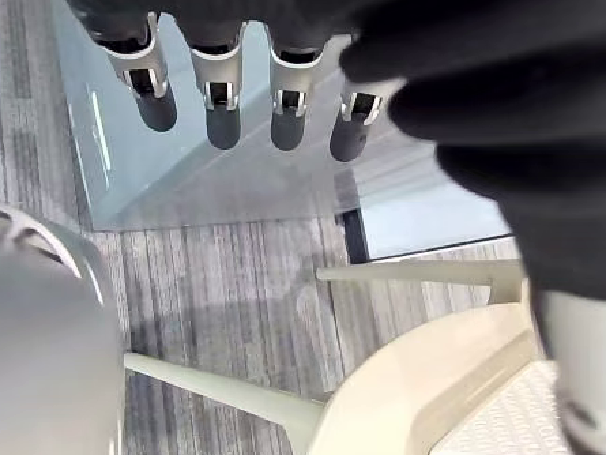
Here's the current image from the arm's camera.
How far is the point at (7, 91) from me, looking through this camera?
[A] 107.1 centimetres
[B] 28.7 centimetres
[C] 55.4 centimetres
C
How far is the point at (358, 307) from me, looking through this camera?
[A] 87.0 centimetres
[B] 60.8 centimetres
A
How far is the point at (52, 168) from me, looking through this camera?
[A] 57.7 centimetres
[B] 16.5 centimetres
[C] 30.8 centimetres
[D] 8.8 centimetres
A
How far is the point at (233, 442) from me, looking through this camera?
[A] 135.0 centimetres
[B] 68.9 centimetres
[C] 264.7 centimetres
B
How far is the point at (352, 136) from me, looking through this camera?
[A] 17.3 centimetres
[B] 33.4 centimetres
A
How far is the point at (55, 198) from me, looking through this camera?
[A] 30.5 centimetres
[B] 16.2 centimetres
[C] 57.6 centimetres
C
